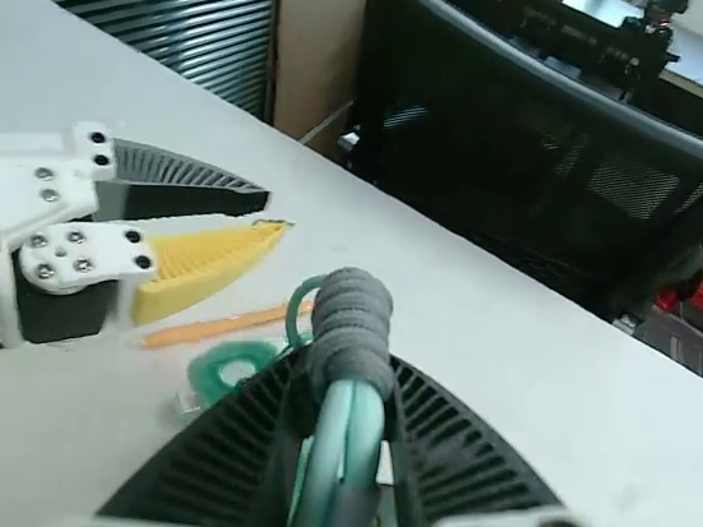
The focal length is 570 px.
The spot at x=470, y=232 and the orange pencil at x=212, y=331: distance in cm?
~44.1 cm
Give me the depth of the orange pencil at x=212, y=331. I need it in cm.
~42.9 cm
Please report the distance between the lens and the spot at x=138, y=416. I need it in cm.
~37.0 cm
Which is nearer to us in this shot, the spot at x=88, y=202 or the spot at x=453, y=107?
The spot at x=88, y=202
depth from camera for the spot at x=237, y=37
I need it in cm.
~119.0 cm
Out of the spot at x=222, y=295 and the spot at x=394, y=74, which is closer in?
The spot at x=222, y=295
